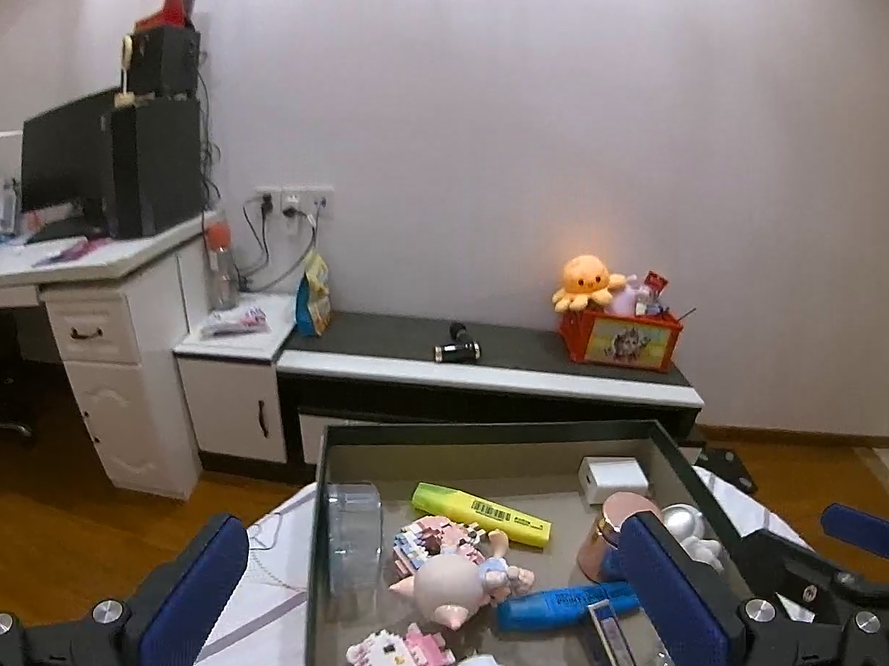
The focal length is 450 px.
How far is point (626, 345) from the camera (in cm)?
117.7
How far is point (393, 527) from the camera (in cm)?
30.6
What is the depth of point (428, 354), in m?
1.178
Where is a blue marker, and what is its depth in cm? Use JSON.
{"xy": [564, 606], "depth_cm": 23.9}
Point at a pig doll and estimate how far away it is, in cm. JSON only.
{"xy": [463, 581], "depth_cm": 21.9}
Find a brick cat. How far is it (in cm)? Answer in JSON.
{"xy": [397, 661], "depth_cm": 19.6}
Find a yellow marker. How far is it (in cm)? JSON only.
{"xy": [481, 508], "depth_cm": 30.6}
